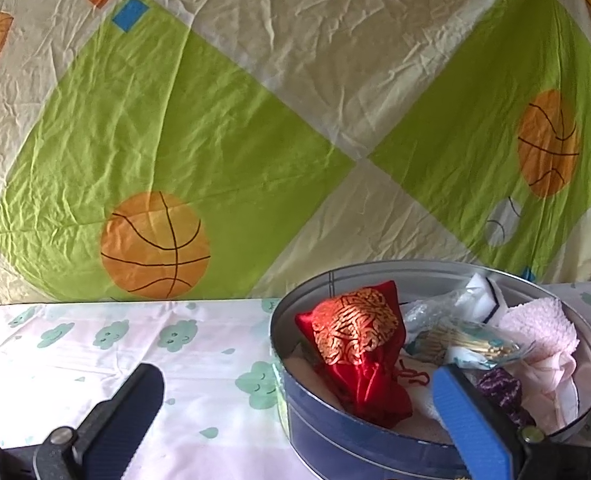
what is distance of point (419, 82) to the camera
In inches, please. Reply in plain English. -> Point (419, 82) lies at roughly 12 in from the camera.
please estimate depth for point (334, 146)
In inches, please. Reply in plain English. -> From the lens, point (334, 146) is about 13 in away.
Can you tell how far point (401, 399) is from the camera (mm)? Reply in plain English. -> The depth of point (401, 399) is 161 mm.
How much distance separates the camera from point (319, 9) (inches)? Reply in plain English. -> The camera is separated from point (319, 9) by 11 in.
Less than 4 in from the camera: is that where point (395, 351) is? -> no
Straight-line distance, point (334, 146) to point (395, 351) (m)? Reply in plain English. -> A string stretched from point (334, 146) to point (395, 351) would measure 0.23 m.
